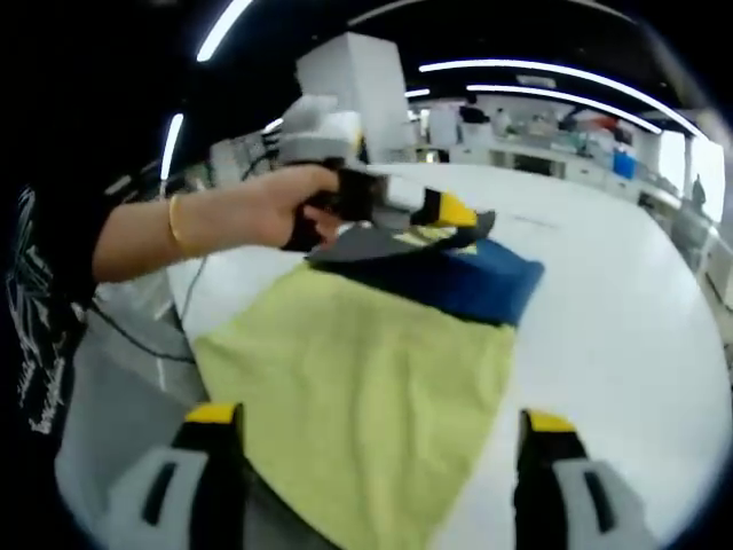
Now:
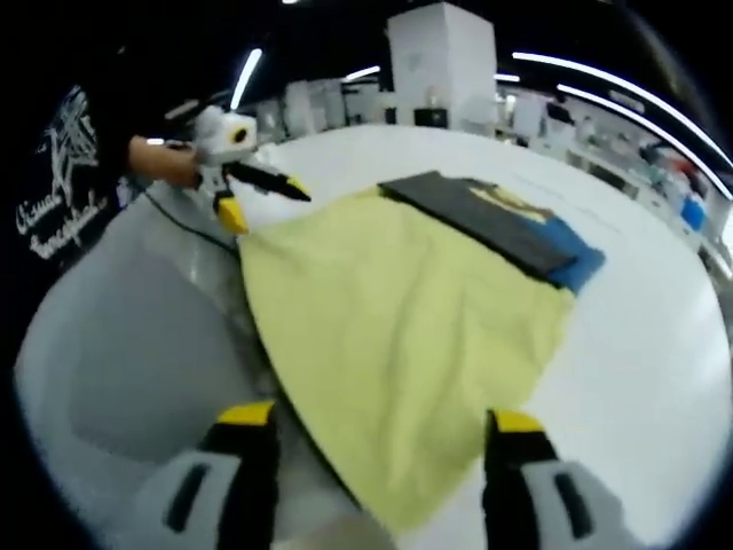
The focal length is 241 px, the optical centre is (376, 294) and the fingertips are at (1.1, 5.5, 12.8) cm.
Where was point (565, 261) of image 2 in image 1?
[501, 294]
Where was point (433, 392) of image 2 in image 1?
[397, 465]
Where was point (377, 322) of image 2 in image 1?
[331, 407]
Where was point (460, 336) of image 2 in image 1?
[410, 407]
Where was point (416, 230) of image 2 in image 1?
[348, 302]
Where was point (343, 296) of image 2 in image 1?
[296, 392]
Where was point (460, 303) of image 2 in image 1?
[404, 370]
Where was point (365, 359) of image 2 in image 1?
[331, 448]
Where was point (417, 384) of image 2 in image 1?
[381, 461]
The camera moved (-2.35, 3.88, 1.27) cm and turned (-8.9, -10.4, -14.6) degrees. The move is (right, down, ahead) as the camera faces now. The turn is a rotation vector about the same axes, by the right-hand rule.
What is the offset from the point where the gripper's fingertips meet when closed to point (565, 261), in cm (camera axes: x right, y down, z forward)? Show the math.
Match in image 1: (501, 294)
Lens distortion: too large to triangulate
Depth ≈ 20.4 cm
Right of the camera ≈ 20.8 cm
Down from the camera ≈ -3.6 cm
From the fingertips = (right, down, depth) − fingertips = (20.8, -3.6, 20.4) − (1.1, 5.5, 12.8) = (19.7, -9.1, 7.6) cm
Between the fingers? no
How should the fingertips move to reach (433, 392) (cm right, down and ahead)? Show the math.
Match in image 1: (397, 465)
Lens distortion: too large to triangulate
Depth ≈ 14.0 cm
Right of the camera ≈ 3.6 cm
Down from the camera ≈ 6.2 cm
From the fingertips = (right, down, depth) − fingertips = (3.6, 6.2, 14.0) − (1.1, 5.5, 12.8) = (2.5, 0.7, 1.2) cm
Between the fingers? maybe
